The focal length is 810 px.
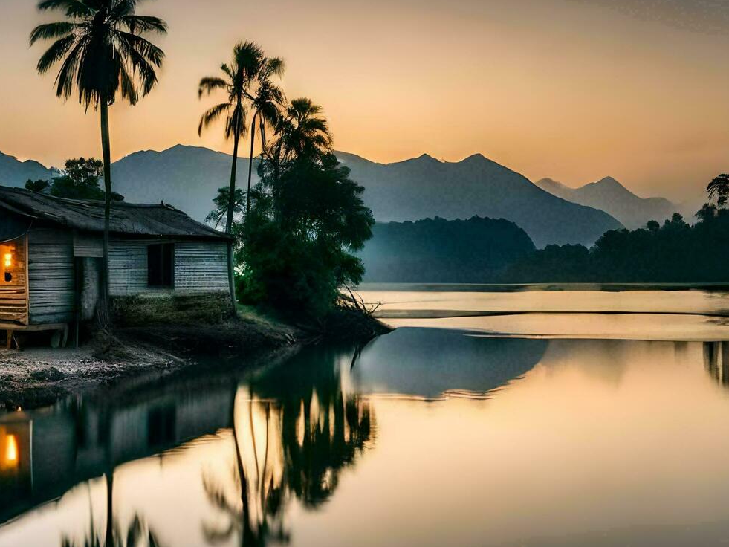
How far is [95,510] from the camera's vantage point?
1141cm

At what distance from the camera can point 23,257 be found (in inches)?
1003

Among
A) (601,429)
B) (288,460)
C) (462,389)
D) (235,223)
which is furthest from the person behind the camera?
(235,223)

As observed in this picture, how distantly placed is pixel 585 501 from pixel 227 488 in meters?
5.45

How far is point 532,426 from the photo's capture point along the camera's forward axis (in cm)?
1772

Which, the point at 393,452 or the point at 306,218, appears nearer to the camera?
the point at 393,452

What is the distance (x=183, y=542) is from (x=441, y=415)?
1013cm

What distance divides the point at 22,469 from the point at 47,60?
56.3 feet

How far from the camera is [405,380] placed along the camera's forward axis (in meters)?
26.0

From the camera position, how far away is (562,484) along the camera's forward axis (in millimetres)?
12658

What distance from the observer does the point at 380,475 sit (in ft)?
44.3

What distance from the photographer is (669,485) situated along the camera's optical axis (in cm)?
1238

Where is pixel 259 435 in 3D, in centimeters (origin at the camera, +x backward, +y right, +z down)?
(-1695, -218, 339)

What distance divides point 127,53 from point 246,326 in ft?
38.9

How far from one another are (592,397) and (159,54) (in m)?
17.6

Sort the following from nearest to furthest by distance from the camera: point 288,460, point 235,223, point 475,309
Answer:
point 288,460 → point 235,223 → point 475,309

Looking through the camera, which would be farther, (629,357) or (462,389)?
(629,357)

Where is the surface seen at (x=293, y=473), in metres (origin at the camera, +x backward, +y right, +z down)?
(-13.74, -1.20, 3.40)

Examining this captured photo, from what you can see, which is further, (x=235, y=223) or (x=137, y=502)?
(x=235, y=223)

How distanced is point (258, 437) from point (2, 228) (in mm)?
13419

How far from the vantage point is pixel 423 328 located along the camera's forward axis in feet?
165

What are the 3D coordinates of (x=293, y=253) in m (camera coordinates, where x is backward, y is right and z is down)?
(-39.69, -3.44, -0.96)

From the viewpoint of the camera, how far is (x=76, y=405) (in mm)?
19613
